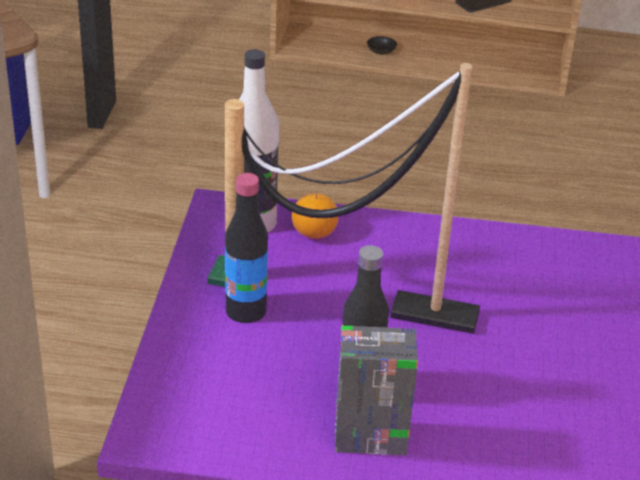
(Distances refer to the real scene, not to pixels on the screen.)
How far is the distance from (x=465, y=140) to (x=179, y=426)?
83.73 inches

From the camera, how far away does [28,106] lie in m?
3.599

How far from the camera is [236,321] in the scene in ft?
6.128

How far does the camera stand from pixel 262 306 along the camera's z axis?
186.3cm

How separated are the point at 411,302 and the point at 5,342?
738 millimetres

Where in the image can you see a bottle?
(246, 256)

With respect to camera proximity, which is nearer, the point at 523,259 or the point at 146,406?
the point at 146,406

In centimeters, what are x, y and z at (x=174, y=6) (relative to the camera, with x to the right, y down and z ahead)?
(-47.5, -76.3, 424.1)

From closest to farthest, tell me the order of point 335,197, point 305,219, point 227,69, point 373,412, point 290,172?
point 373,412 < point 290,172 < point 305,219 < point 335,197 < point 227,69

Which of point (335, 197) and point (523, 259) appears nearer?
point (523, 259)

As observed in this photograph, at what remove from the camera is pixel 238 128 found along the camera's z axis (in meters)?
1.775

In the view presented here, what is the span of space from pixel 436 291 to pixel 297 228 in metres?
0.267

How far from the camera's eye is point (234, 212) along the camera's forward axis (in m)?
1.860

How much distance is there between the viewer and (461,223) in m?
2.082

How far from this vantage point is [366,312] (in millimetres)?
1661

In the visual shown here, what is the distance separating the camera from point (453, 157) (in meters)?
1.722

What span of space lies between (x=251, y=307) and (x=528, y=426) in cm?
42.3

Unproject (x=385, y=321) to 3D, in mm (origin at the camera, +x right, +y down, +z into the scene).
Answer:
(85, 106, 1680)
